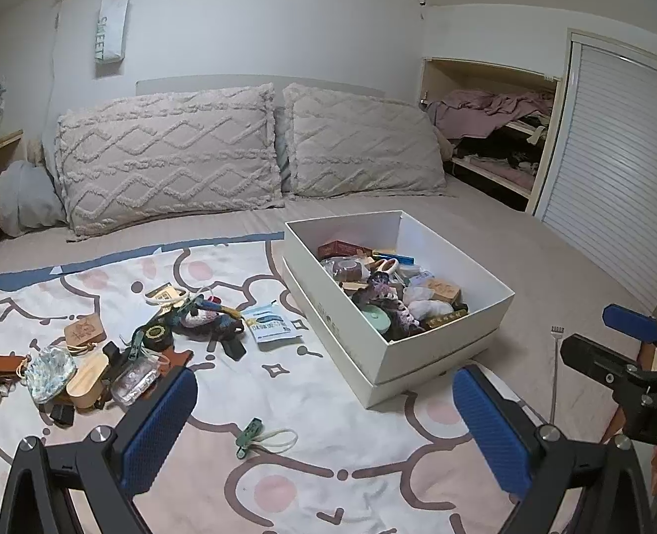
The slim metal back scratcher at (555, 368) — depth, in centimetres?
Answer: The slim metal back scratcher at (555, 368) sits about 42.2 cm away.
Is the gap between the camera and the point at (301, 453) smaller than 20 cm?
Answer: no
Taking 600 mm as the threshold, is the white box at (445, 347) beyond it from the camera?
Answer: no
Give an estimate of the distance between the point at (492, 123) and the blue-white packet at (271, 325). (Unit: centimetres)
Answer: Approximately 126.4 cm.
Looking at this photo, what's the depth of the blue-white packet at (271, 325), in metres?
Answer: Looks like 0.448 m.
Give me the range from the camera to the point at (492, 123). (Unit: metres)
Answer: Depth: 1.097 m.
